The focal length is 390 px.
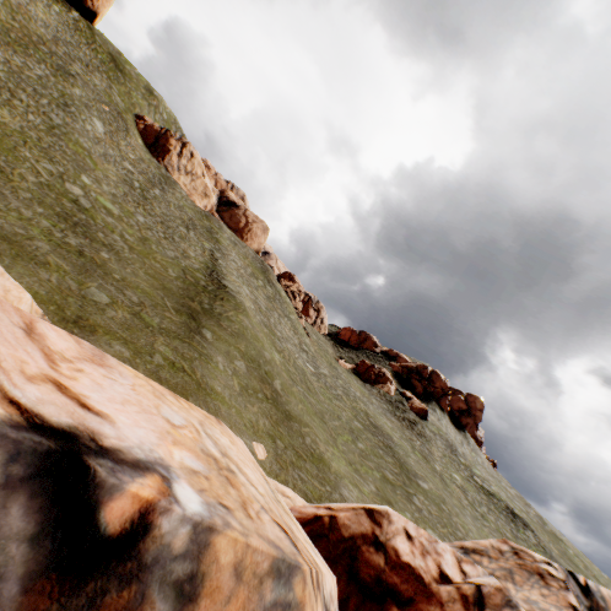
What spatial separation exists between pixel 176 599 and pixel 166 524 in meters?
0.53

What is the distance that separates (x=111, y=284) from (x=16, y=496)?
20486mm

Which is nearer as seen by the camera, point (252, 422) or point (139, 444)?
point (139, 444)

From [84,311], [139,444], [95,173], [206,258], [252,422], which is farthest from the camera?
[206,258]

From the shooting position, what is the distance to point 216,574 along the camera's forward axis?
3041 mm

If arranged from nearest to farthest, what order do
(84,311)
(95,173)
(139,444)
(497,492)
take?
(139,444) → (84,311) → (95,173) → (497,492)

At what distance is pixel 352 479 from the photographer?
893 inches

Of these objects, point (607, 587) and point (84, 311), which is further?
point (607, 587)

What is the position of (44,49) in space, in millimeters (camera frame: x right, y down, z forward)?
(-27629, -27005, 43311)

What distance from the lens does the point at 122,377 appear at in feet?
16.6

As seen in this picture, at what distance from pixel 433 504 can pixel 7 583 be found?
3128 cm

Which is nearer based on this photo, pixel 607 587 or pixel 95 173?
pixel 95 173

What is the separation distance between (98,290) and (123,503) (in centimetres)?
1896

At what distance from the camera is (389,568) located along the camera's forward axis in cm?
920

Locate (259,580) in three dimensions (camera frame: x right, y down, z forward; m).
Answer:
(-0.40, 2.40, 3.30)

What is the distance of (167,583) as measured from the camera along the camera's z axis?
109 inches

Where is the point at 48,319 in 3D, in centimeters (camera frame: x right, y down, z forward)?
(-959, 56, 1477)

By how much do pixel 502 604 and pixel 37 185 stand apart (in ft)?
97.3

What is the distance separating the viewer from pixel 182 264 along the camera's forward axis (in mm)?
32003

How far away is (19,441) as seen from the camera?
2.36 metres

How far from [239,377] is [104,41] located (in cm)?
7167

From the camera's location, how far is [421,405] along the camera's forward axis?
5229cm

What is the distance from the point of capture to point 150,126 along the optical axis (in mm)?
57713
